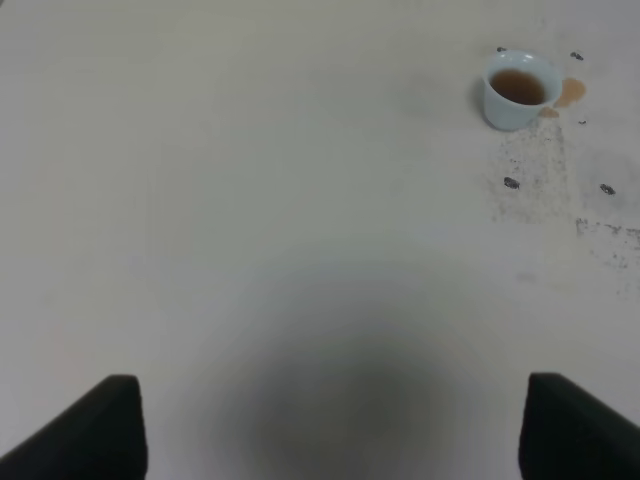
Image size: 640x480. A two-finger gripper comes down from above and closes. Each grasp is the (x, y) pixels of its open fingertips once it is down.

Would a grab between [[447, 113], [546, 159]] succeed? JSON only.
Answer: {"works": false, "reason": "slips"}

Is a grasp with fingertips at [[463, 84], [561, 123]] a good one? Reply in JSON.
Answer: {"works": true}

